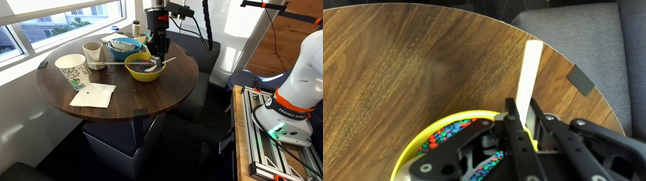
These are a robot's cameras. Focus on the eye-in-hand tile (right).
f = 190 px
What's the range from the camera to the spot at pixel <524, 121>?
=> Around 16 cm.
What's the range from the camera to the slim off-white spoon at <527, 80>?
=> Around 14 cm.
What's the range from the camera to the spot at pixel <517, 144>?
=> Around 9 cm.
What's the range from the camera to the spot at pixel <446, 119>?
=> Around 19 cm.
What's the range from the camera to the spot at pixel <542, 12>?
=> Around 99 cm.
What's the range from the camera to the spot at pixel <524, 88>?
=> Around 15 cm.
